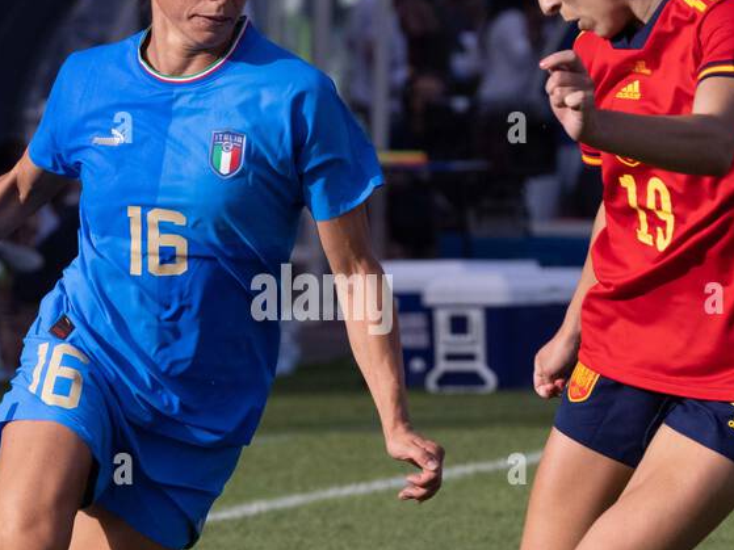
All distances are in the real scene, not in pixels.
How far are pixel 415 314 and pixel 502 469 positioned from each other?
3.29 metres

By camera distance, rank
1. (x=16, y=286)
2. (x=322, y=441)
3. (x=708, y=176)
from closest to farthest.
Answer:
(x=708, y=176), (x=322, y=441), (x=16, y=286)

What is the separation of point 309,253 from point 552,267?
206cm

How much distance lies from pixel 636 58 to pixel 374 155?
54cm

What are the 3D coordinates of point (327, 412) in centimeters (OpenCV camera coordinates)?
(-19, 66, 1302)

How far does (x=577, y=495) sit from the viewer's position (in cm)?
534

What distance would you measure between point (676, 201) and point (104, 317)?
44.0 inches

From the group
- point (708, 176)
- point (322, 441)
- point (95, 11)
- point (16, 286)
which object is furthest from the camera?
point (95, 11)

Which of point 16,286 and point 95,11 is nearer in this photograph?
point 16,286

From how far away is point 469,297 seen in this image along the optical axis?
14.1 m

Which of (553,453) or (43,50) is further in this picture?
(43,50)

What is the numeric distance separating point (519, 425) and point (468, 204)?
7.09 metres

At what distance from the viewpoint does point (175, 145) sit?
5.22 meters

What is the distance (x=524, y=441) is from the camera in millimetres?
12058

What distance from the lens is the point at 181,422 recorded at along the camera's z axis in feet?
17.2

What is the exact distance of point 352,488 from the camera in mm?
10417

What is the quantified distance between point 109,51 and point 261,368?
2.28ft

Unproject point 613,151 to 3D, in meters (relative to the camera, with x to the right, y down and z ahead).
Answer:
(0.40, -0.20, 4.47)

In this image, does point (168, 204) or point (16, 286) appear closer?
point (168, 204)

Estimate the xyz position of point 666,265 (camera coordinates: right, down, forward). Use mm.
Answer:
(562, -17, 5115)

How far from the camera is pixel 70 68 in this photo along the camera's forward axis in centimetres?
542

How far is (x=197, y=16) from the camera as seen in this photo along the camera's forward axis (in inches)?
204

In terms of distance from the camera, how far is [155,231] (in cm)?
522
